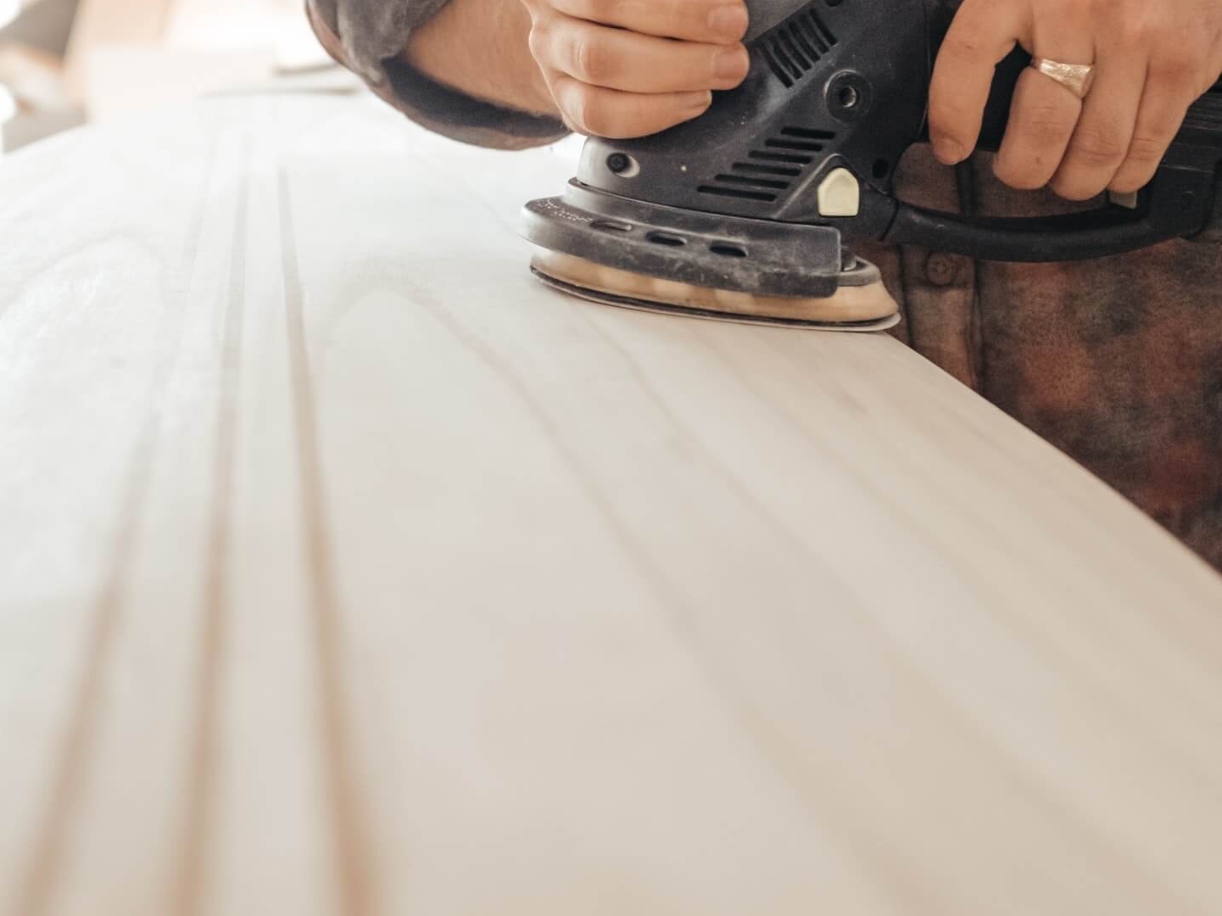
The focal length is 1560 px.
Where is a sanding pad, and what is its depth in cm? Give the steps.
Pixel: (725, 303)
Opposite edges: (538, 275), (900, 315)
Span in pixels = √((900 − 538)² + (315 − 275)²) = 364 px
Real span ≈ 14.6 cm
Depth = focal length × real span / span in pixels = 1560 × 14.6 / 364 = 62.6 cm
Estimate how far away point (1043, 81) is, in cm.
59.3
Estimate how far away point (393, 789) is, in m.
0.329
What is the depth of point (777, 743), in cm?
34.5
